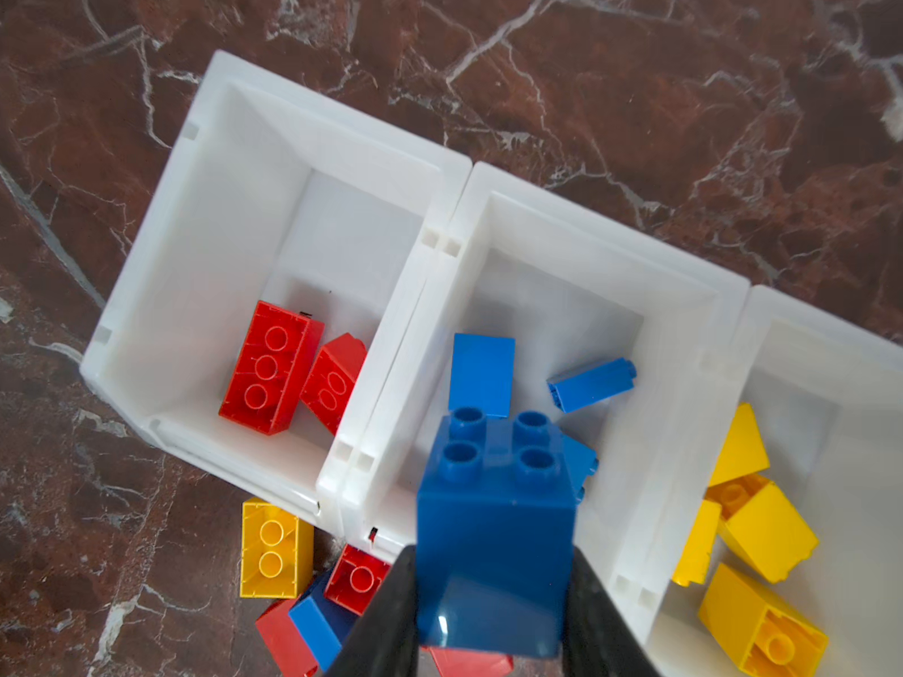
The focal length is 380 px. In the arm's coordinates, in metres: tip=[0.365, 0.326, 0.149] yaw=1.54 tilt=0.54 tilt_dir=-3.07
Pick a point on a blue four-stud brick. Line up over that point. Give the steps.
Blue four-stud brick: at (492, 519)
Where the gripper would land: (481, 561)
Error right in the image ≈ 0.003 m
Error up in the image ≈ 0.017 m
Image right, in the arm's axes = (cos(yaw), sin(yaw)) = (cos(1.54), sin(1.54)) = (0.031, 1.000)
Image up, in the arm's axes = (-sin(yaw), cos(yaw)) = (-1.000, 0.031)
Move = error right × image right + error up × image up = 0.003 × (0.031, 1.000) + 0.017 × (-1.000, 0.031) = (-0.017, 0.004) m
Goal = tip + move = (0.365, 0.326) + (-0.017, 0.004) = (0.348, 0.330) m
Length of the move = √((-0.017)² + 0.004²) = 0.017 m
Lined up already (within 0.02 m)? 0.017 < 0.02, so yes
